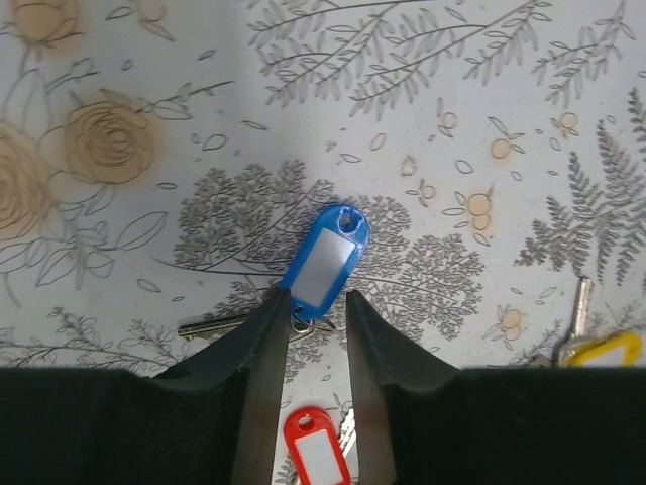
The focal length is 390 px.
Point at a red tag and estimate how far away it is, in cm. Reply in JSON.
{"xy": [310, 434], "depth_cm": 17.1}
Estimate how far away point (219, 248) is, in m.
0.144
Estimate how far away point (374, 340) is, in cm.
9.5
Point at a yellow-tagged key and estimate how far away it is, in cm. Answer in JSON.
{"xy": [620, 351], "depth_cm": 20.2}
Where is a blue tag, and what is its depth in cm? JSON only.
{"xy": [328, 255], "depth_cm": 14.9}
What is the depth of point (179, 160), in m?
0.134
